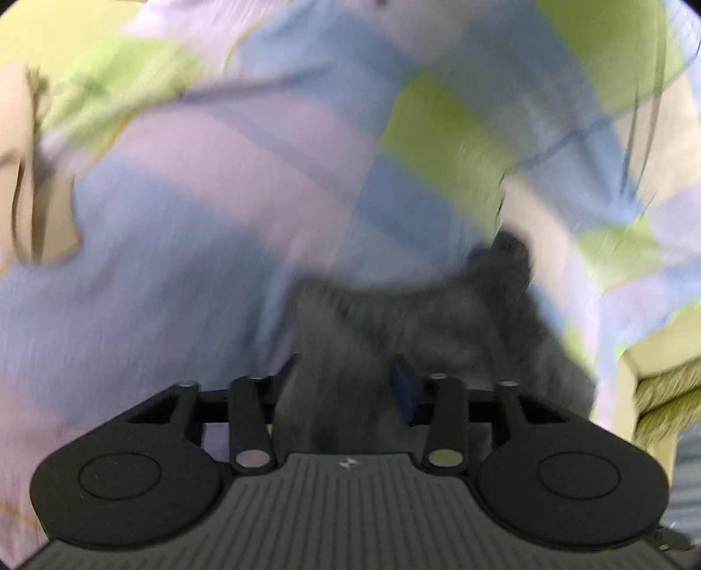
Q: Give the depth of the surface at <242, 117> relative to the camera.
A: 166 mm.
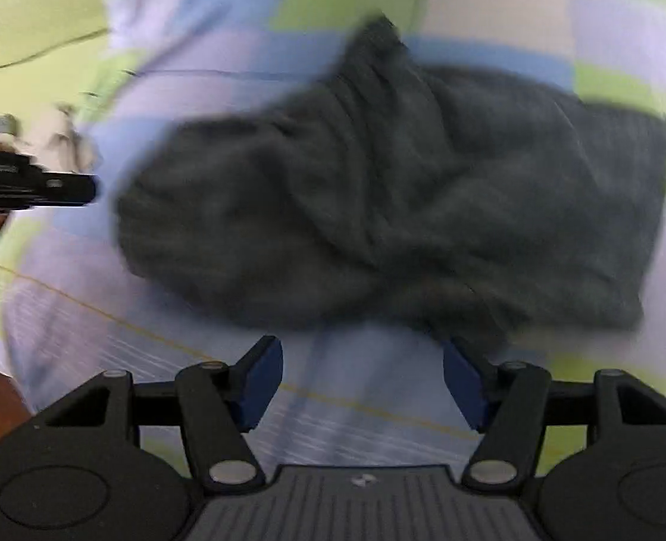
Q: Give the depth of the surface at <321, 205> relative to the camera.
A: 351 mm.
